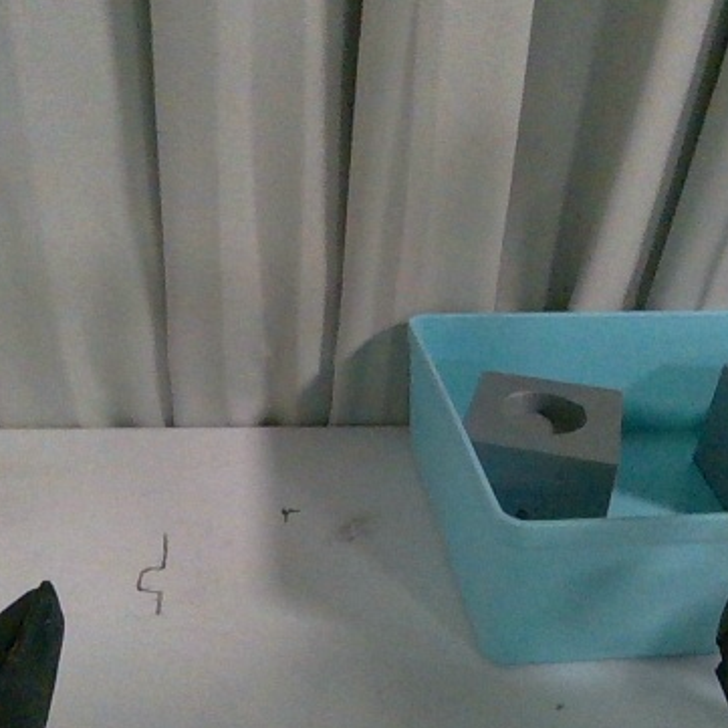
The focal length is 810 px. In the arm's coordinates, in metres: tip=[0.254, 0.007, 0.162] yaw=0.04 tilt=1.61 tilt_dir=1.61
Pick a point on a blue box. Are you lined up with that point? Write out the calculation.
Blue box: pixel (634, 581)
Spot straight below the gripper: below the picture
Error right in the picture ≈ 0.161 m
Error up in the picture ≈ 0.230 m
Picture right, in the arm's axes = (cos(yaw), sin(yaw)) = (cos(0.04), sin(0.04)) = (0.999, 0.040)
Picture up, in the arm's axes = (-sin(yaw), cos(yaw)) = (-0.040, 0.999)
Move = error right × picture right + error up × picture up = 0.161 × (0.999, 0.040) + 0.230 × (-0.040, 0.999) = (0.152, 0.236) m
New position = tip + move = (0.254, 0.007) + (0.152, 0.236) = (0.406, 0.243) m
Length of the move = √(0.152² + 0.236²) = 0.281 m
Lined up (within 0.02 m)? 0.281 ≥ 0.02, so no
